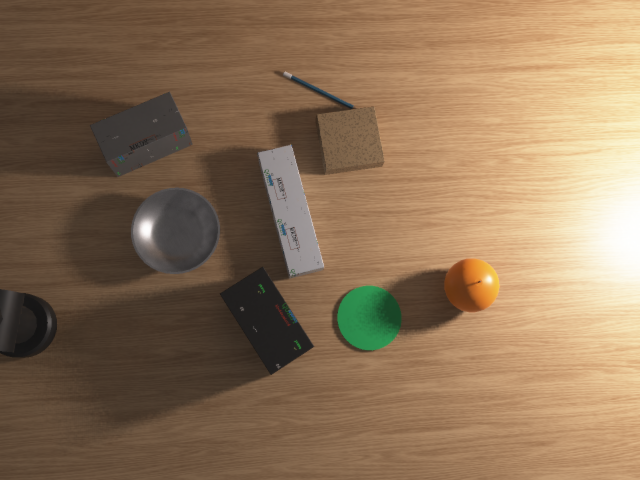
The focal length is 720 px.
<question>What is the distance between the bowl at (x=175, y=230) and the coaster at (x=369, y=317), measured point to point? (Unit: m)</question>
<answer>0.312 metres</answer>
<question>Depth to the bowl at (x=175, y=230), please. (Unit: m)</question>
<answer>1.063 metres</answer>
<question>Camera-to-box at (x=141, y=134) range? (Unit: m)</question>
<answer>1.010 metres</answer>
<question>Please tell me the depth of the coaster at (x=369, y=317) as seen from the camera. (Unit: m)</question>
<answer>1.060 metres</answer>
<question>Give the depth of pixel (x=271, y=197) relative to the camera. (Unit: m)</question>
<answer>1.052 metres</answer>
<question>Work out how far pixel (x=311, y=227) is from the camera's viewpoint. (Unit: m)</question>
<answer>1.048 metres</answer>
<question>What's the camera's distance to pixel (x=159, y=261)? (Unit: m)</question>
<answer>1.042 metres</answer>
